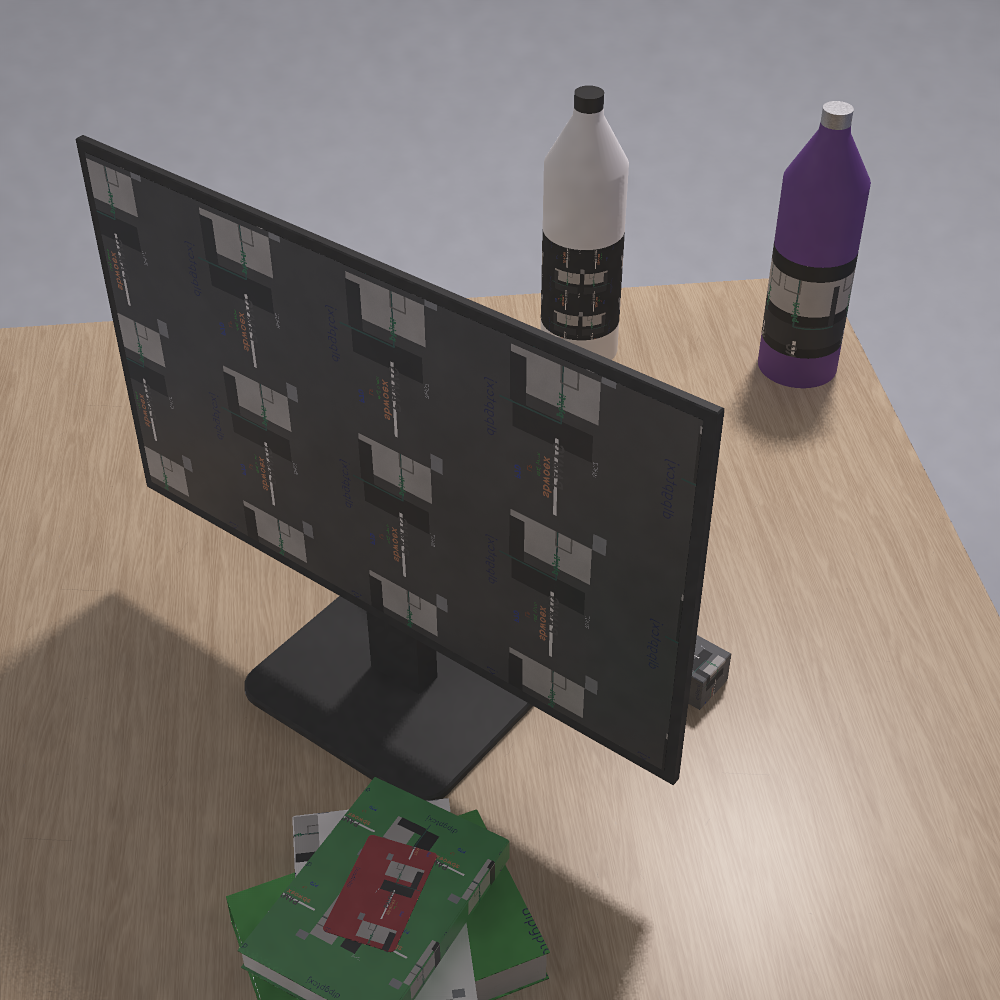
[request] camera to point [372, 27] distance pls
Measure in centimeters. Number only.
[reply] 433.4
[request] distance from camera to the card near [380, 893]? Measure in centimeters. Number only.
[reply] 106.7
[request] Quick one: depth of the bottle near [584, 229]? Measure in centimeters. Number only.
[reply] 155.4
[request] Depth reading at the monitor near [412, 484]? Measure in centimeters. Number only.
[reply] 112.1
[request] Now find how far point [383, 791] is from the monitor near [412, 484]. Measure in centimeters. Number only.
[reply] 23.4
